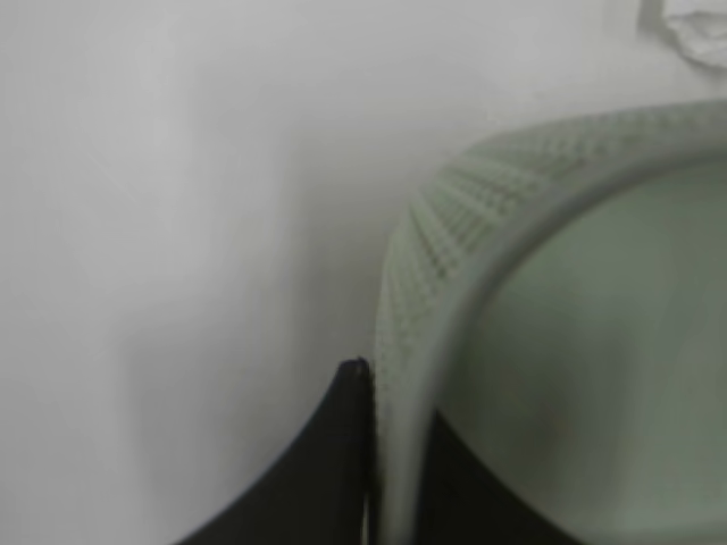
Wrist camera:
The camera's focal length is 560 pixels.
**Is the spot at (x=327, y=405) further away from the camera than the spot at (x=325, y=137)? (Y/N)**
N.

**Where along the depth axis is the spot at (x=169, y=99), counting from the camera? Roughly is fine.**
15 centimetres.

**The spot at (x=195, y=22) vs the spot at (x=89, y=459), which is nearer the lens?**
The spot at (x=195, y=22).

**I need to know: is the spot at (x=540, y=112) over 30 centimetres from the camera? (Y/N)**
N.

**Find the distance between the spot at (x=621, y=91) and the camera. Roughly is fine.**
16 centimetres.

